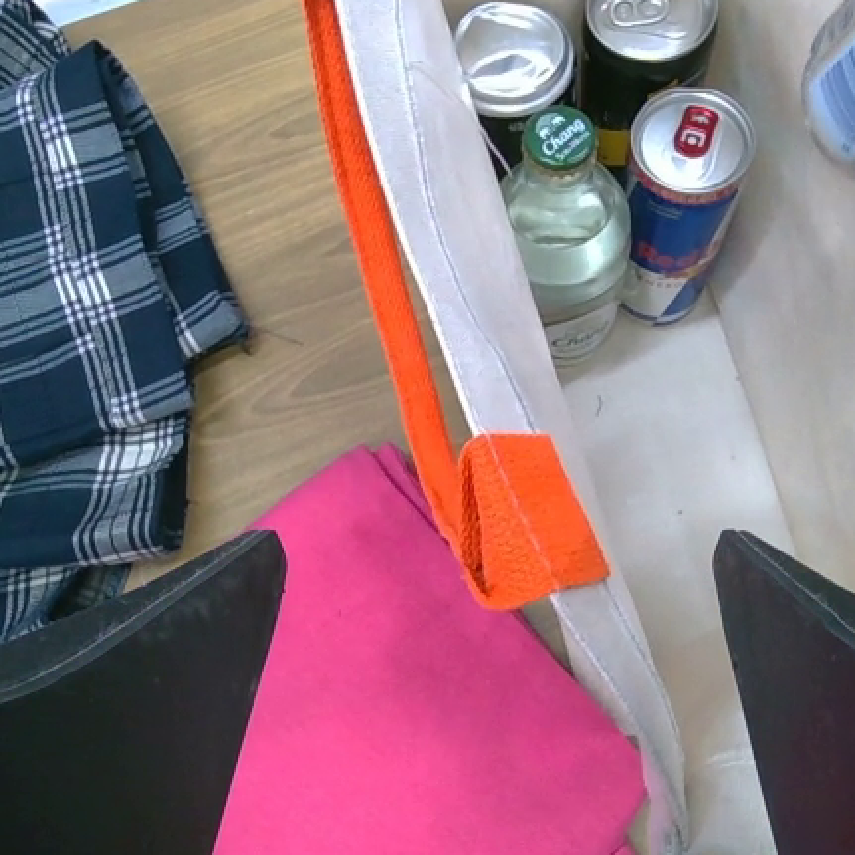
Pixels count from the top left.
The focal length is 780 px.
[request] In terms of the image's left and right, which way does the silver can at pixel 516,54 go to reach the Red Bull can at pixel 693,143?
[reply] right
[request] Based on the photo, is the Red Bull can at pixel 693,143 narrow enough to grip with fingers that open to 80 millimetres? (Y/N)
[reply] Y.
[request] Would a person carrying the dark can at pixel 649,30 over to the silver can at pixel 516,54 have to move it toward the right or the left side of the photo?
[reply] left
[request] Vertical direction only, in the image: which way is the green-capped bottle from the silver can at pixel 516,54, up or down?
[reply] down
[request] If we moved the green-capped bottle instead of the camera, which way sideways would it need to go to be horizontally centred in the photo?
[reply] left
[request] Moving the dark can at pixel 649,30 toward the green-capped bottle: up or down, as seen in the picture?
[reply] down
